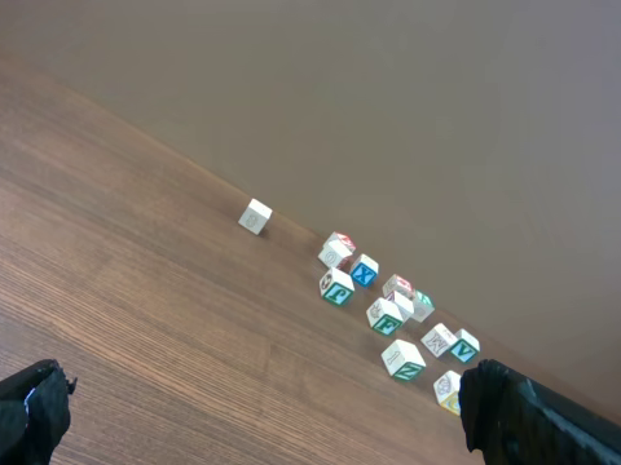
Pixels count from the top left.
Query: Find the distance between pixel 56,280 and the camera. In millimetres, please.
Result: 296 mm
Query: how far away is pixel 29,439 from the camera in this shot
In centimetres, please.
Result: 7.7 cm
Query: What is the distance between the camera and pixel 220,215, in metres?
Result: 0.526 m
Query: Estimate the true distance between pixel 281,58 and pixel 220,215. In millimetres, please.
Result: 221 mm
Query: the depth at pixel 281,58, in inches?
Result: 21.6 in
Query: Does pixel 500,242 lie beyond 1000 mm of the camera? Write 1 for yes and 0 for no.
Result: 0
